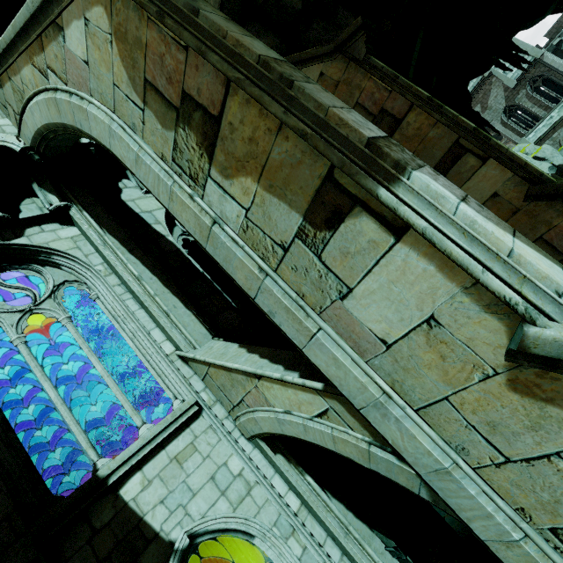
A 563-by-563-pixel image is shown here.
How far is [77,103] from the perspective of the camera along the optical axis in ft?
14.4

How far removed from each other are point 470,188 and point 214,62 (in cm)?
643

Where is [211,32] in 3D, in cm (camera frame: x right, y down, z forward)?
(-65, -232, 263)

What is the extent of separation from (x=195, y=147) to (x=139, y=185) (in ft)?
20.8

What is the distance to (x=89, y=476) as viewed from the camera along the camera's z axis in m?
8.09

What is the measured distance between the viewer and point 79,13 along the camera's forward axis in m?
3.59

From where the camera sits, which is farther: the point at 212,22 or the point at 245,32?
the point at 245,32

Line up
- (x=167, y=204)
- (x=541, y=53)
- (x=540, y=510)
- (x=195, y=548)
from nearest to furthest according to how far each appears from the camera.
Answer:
(x=540, y=510) → (x=167, y=204) → (x=195, y=548) → (x=541, y=53)

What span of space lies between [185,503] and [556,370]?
5585mm

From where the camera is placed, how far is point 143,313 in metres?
6.47

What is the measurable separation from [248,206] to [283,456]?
4.79 metres

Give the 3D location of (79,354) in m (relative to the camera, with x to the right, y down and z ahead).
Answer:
(-7.76, 2.82, 10.82)

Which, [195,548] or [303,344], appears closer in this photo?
[303,344]

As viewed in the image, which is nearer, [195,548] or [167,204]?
[167,204]

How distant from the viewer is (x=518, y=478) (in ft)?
7.88

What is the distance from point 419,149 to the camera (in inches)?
271

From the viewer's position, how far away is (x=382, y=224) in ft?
7.44

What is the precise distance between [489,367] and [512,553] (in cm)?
204

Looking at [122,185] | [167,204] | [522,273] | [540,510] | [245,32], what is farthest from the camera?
[122,185]

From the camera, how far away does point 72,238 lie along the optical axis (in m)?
6.95

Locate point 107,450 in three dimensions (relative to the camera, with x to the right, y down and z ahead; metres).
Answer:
(-6.89, 6.72, 11.16)

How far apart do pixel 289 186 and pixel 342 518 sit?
18.9 ft

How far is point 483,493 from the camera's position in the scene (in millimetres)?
2643
